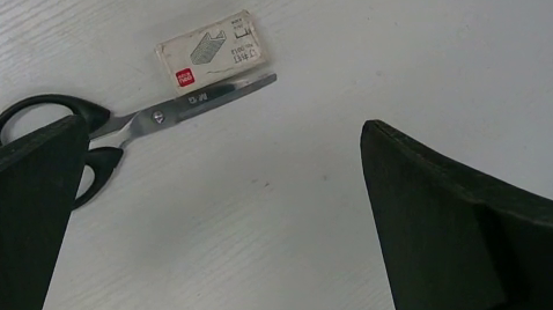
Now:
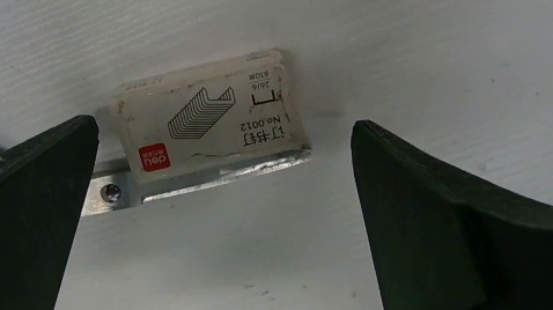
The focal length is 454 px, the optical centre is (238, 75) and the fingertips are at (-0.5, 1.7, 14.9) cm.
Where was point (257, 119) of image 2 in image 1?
[240, 46]
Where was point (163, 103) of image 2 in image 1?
[186, 44]
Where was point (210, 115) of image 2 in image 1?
[213, 48]
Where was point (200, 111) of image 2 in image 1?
[207, 46]
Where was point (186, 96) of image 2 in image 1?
[199, 38]
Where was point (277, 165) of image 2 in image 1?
[257, 86]
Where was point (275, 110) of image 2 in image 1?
[249, 39]
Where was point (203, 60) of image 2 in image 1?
[203, 23]
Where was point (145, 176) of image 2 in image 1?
[181, 90]
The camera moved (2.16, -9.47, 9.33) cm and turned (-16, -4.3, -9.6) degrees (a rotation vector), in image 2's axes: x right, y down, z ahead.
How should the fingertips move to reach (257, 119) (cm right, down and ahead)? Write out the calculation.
In image 1: (240, 46)
Lens distortion: small
With the camera's turn undone = (240, 46) rotated by (16, 4.3, 9.6) degrees = (292, -83)
Parallax in y = -83 - 119 = -202 px
Pixels from centre = -83 - 75 = -158 px
Depth = (focal length * move down - pixels from centre * move ahead) / parallax = (454 * (-9.47) - (-158) * 9.33) / (-202) = (-4299.38 - (-1474.14)) / (-202) = -2825.24 / (-202) = 14.0 cm
Right of the camera = (x - centre x) * depth / focal length = (257 - 238) * 14.0 / 454 = 0.6 cm
Down from the camera = (y - centre y) * depth / focal length = (119 - 75) * 14.0 / 454 = 1.4 cm
From the fingertips = (right, down, depth) - fingertips = (0.6, 1.4, 14.0) - (-0.5, 1.7, 14.9) = (1.1, -0.3, -0.9) cm
Between the fingers? yes
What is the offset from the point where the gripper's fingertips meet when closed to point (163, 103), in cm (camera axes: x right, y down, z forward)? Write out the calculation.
In image 1: (186, 44)
Lens distortion: small
With the camera's turn undone = (186, 44) rotated by (16, 4.3, 9.6) degrees = (235, -94)
Parallax in y = -94 - 103 = -197 px
Pixels from centre = -94 - 75 = -169 px
Depth = (focal length * move down - pixels from centre * move ahead) / parallax = (454 * (-9.47) - (-169) * 9.33) / (-197) = (-4299.38 - (-1576.77)) / (-197) = -2722.61 / (-197) = 13.8 cm
Right of the camera = (x - centre x) * depth / focal length = (163 - 238) * 13.8 / 454 = -2.3 cm
Down from the camera = (y - centre y) * depth / focal length = (103 - 75) * 13.8 / 454 = 0.9 cm
From the fingertips = (right, down, depth) - fingertips = (-2.3, 0.9, 13.8) - (-0.5, 1.7, 14.9) = (-1.8, -0.8, -1.1) cm
Between the fingers? maybe
